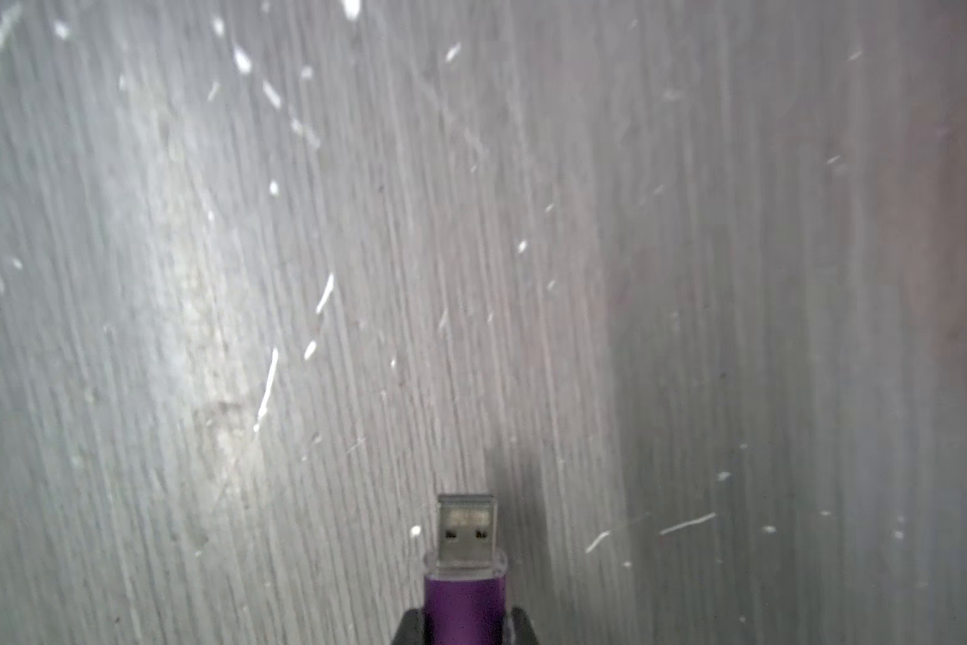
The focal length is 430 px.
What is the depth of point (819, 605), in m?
0.125
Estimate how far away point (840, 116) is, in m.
0.109
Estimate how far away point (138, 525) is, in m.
0.107
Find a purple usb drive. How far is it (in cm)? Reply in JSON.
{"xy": [467, 565], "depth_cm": 8.8}
